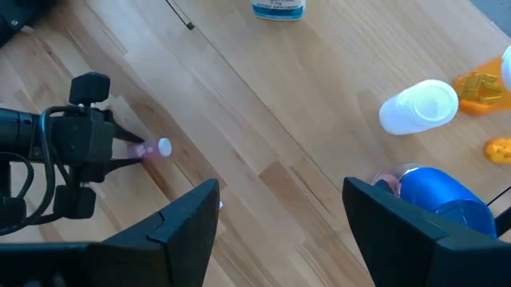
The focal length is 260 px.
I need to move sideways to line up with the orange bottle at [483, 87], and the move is 161 mm right.
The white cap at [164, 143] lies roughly 342 mm from the fingertips.
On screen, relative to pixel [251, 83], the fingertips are lower.
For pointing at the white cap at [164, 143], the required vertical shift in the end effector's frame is down.
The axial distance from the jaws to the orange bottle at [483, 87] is 105 mm.
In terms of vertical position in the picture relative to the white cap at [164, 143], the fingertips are further down.
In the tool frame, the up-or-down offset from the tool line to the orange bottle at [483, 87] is 27 mm up.
